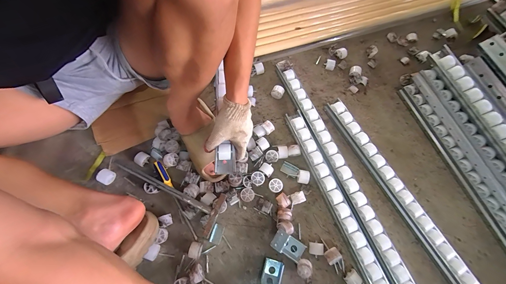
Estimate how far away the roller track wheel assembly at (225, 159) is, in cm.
46.9
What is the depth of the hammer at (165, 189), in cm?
52.6
